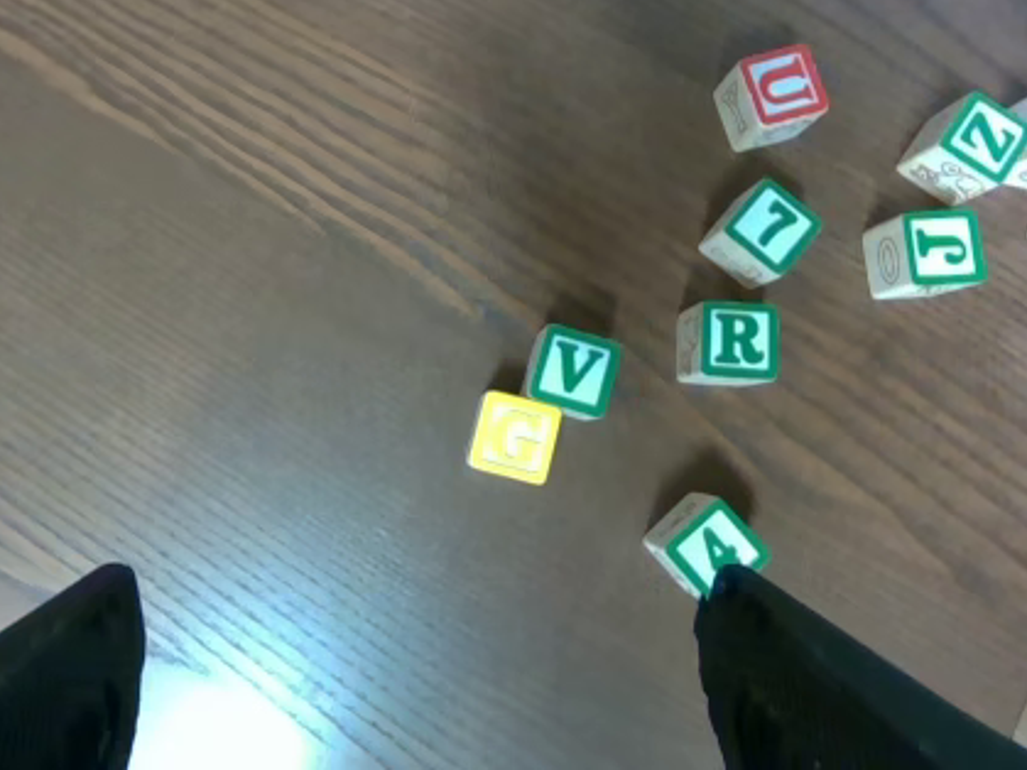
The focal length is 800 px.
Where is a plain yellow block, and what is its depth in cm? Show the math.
Pixel: (520, 423)
Opposite edges: (505, 477), (524, 398)
Size in pixels = √((524 − 505)² + (477 − 398)²) = 81 px
Physical size ≈ 3.1 cm
Distance from the camera = focal length × physical size ÷ size in pixels = 800 × 3.1 ÷ 81 = 30.6 cm
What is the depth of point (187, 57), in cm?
35.9
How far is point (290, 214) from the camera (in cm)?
34.8
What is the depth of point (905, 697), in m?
0.062
